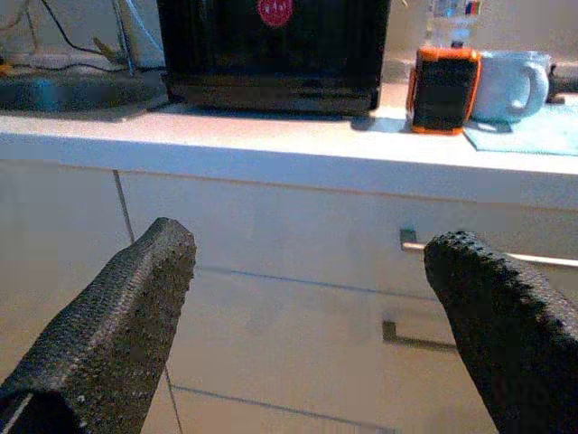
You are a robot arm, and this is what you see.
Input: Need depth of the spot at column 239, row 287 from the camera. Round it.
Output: 45 centimeters.
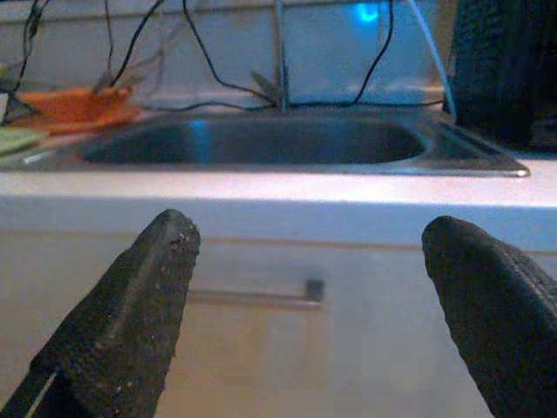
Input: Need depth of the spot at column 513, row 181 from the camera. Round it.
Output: 28 centimeters.
